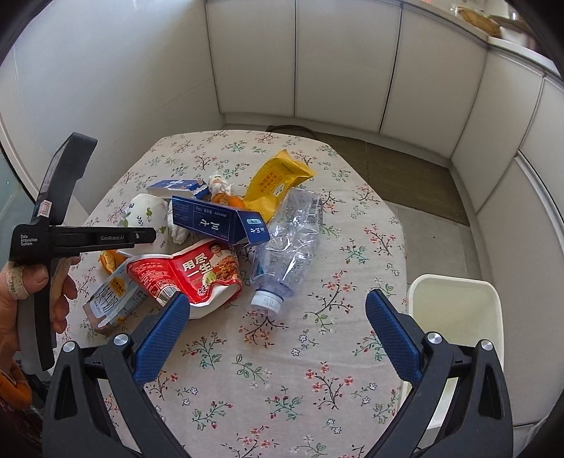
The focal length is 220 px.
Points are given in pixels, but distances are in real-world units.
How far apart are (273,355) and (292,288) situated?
0.082m

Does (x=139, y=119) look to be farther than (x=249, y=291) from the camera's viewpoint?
Yes

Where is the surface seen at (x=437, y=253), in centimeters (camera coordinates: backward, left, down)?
(-57.9, -53.3, 6.8)

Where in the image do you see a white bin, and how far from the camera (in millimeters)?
(454, 317), 308 millimeters

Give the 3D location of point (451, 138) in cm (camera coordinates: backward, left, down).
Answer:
(-69.7, -81.1, -44.2)

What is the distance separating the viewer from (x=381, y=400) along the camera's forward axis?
169 millimetres

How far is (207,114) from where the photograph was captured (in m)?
0.899

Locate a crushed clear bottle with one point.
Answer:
(292, 240)

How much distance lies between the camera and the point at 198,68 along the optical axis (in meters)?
0.703

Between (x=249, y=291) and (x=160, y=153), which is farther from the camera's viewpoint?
(x=160, y=153)

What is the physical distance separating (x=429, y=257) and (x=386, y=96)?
0.661 meters

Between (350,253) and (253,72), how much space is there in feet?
2.992

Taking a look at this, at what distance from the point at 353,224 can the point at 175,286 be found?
263 mm

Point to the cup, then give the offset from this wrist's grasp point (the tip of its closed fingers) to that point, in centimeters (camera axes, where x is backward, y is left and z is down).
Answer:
(148, 211), offset (-11.3, 16.6, -6.4)

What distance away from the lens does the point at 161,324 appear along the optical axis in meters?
0.077

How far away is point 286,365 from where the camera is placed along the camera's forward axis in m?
0.209

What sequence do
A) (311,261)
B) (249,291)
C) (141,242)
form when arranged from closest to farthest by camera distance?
1. (141,242)
2. (249,291)
3. (311,261)

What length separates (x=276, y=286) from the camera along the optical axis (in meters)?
0.226

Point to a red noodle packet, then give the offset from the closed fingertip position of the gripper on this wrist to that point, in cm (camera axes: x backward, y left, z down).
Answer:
(190, 271), offset (-11.9, 10.7, 1.0)

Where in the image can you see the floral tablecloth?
(282, 369)

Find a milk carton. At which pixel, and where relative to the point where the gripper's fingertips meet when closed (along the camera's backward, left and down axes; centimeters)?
[109, 303], offset (-9.2, 23.4, 6.0)

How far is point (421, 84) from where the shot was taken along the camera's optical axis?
579mm

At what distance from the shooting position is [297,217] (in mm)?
293
